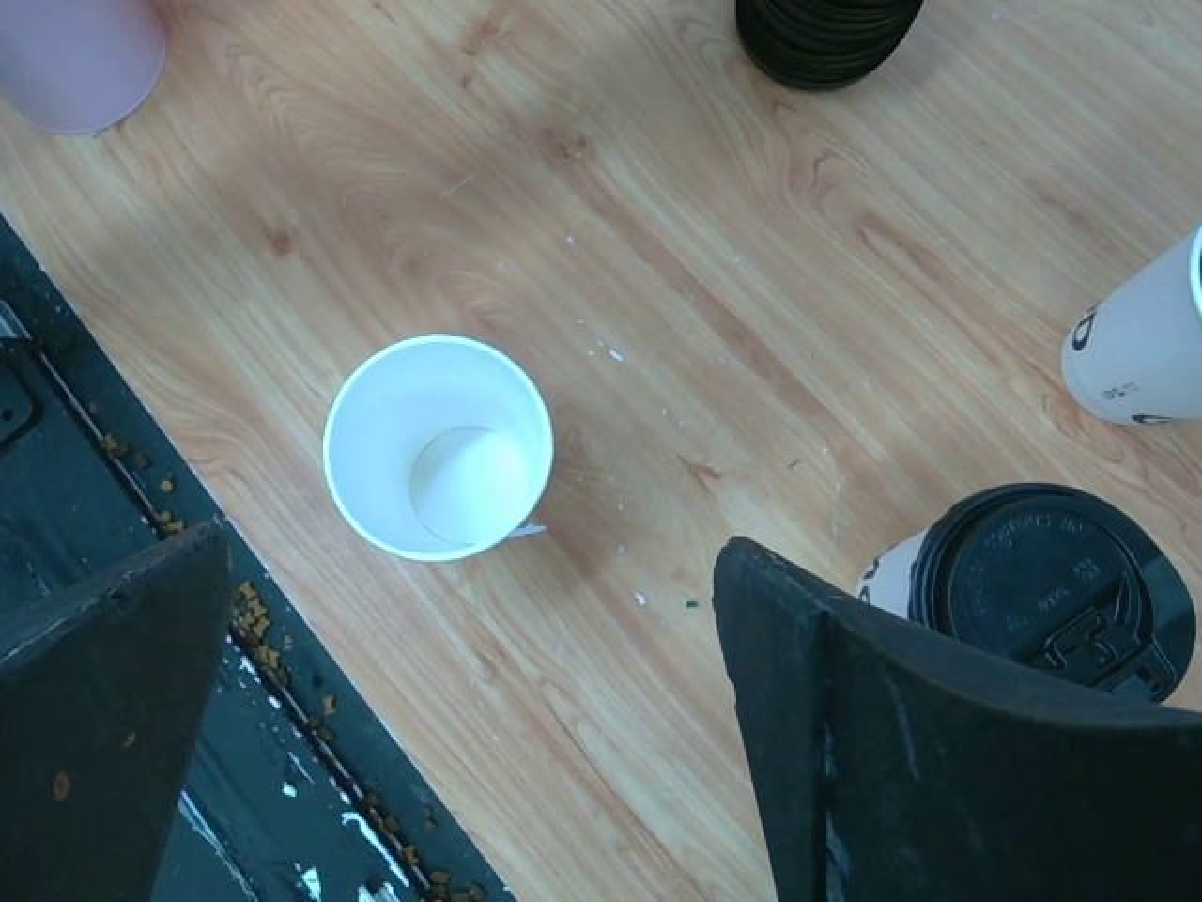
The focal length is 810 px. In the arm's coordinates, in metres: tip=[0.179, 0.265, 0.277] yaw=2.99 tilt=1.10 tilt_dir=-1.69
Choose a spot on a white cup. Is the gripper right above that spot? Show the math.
White cup: pixel (442, 431)
Spot straight below the gripper: (532, 598)
Gap right in the image ~ -0.044 m
Gap up in the image ~ 0.083 m
Image right, in the arm's axes = (cos(yaw), sin(yaw)) = (cos(2.99), sin(2.99)) = (-0.989, 0.151)
Image up, in the arm's axes = (-sin(yaw), cos(yaw)) = (-0.151, -0.989)
Move = gap right * image right + gap up * image up = -0.044 * (-0.989, 0.151) + 0.083 * (-0.151, -0.989) = (0.031, -0.089) m
New position = tip + move = (0.179, 0.265) + (0.031, -0.089) = (0.210, 0.176) m
Distance to move = sqrt(0.031**2 + (-0.089)**2) = 0.094 m
Lined up (within 0.02 m)? 0.094 >= 0.02, so no
